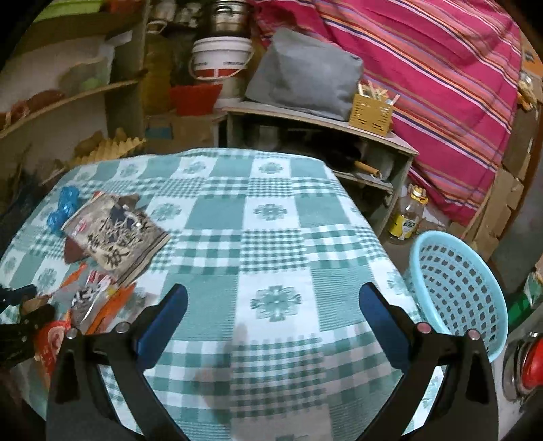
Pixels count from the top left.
d_depth(the low wooden shelf at [322, 122], the printed box at [115, 234]) (inches) ... 18.0
excess range of the bottle at [407, 217] relative to the grey cushion at [302, 75] (inches) ... 11.6
depth separation the surface at [356, 385] to the white bucket at [221, 58] (inches) ... 22.5
lens-to-surface at [245, 126] distance (inches) ... 33.1
camera-to-pink striped blanket at [424, 85] distance (inches) ... 26.7
